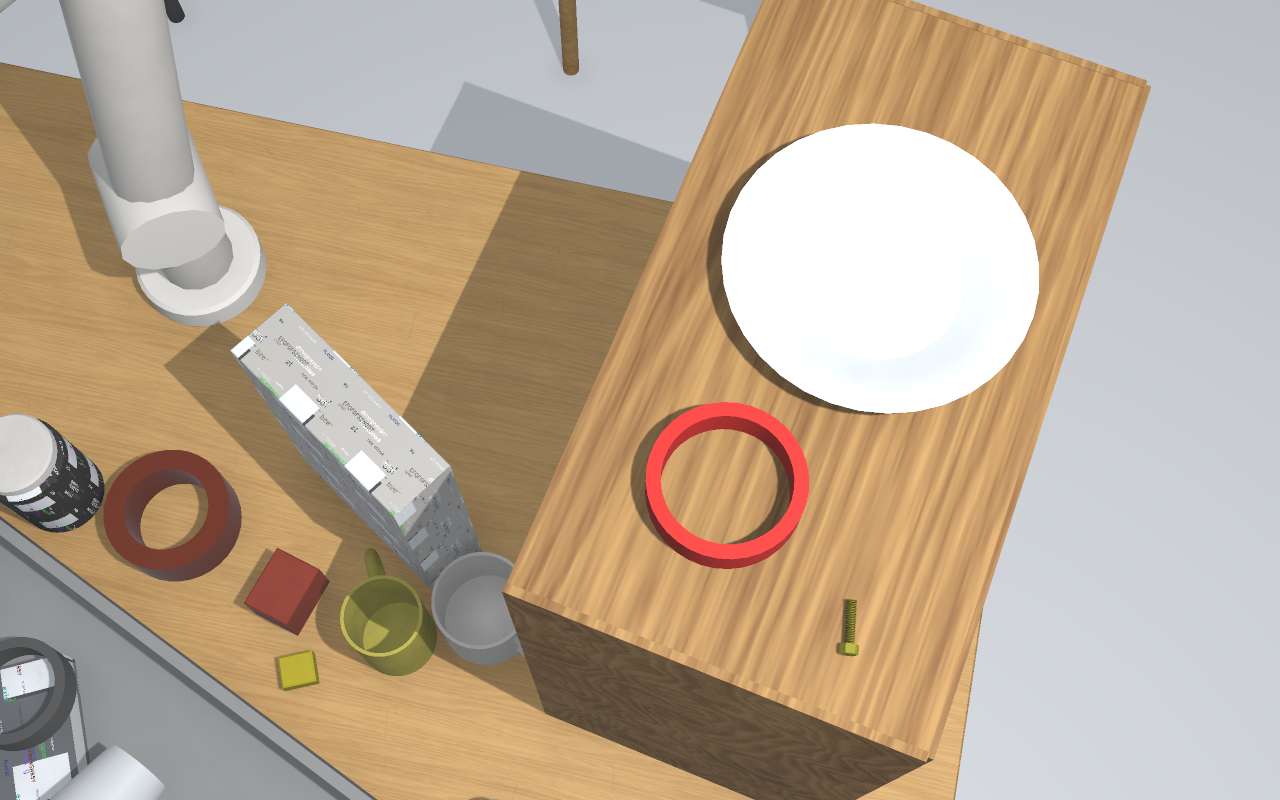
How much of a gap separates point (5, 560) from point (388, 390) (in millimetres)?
385

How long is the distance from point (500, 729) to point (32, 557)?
439 millimetres

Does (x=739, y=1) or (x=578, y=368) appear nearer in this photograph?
(x=578, y=368)

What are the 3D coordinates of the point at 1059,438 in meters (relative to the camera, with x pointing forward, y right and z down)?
(2.286, 0.659, 0.060)

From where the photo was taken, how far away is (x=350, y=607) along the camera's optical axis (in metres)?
1.258

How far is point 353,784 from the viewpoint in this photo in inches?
48.59

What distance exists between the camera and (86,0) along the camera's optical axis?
1008mm

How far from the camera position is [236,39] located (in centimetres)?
251.1

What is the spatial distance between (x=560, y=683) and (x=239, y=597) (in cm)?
40.6

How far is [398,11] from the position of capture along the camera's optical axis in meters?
2.535

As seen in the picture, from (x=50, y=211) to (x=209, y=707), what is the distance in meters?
0.540

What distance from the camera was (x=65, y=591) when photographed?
1.343 metres

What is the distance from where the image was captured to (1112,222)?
2.415 m

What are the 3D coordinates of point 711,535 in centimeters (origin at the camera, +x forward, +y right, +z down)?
(83.9, 4.1, 7.8)

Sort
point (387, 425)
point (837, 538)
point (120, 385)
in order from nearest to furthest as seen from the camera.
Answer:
1. point (837, 538)
2. point (387, 425)
3. point (120, 385)

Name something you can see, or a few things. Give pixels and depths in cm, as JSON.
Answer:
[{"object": "block", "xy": [298, 670], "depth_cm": 130.6}]

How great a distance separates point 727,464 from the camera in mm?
854

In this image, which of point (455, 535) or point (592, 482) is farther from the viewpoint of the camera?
point (455, 535)
